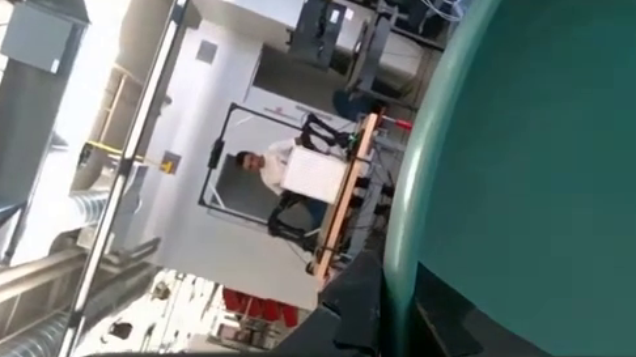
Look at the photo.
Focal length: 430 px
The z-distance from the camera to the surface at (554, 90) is 129 millimeters.
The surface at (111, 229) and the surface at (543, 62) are 3838 millimeters apart.
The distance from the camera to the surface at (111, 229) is 3519 millimeters.
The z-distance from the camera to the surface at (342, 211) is 3045 millimeters.
